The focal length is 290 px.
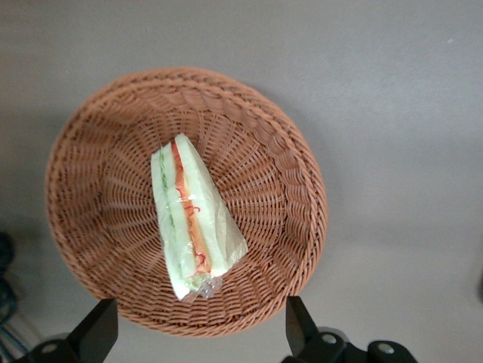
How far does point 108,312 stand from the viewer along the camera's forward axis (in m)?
0.13

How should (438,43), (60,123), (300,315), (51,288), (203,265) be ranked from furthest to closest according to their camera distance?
(51,288) → (60,123) → (438,43) → (203,265) → (300,315)

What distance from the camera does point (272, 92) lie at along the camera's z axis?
0.31m

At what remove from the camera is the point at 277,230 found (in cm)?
33.8

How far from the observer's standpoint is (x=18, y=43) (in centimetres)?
31.5

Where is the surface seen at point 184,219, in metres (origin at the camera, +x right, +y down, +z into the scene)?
(-0.055, 0.032, 0.271)

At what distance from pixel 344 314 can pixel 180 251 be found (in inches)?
9.71

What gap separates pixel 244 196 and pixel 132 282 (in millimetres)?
177

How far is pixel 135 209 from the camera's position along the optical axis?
0.34m

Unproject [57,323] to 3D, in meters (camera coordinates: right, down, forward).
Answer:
(-0.265, 0.196, 0.415)

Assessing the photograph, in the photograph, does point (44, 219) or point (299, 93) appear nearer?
point (299, 93)

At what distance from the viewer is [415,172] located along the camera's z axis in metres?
0.33

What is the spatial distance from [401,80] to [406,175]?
0.340 feet

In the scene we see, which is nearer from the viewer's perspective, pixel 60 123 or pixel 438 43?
pixel 438 43

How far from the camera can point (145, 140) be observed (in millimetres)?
320

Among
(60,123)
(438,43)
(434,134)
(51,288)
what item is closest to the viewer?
(438,43)

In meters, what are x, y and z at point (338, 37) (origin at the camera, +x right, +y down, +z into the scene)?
(0.096, -0.149, 0.293)

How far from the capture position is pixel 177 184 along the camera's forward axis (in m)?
0.28

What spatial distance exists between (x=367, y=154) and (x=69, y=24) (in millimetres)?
347

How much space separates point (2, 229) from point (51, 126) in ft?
0.53

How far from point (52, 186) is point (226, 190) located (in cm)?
17.9

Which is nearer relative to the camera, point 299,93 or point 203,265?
point 203,265

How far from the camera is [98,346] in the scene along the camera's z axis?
0.12 metres
